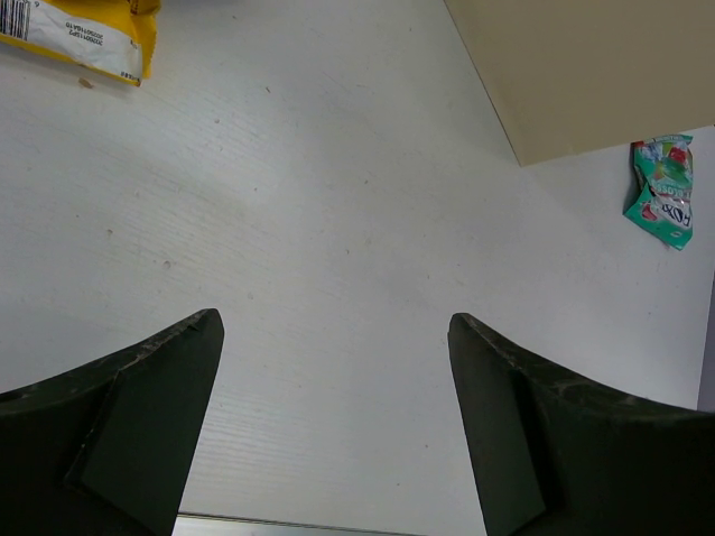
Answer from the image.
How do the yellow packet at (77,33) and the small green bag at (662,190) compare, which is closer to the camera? yellow packet
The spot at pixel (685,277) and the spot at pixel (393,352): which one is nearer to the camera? spot at pixel (393,352)
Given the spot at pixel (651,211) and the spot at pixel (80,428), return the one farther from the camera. spot at pixel (651,211)
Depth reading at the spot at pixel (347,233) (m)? 0.323
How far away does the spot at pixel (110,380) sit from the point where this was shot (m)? 0.084
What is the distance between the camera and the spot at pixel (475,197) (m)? 0.400
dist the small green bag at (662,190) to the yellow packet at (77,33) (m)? 0.628
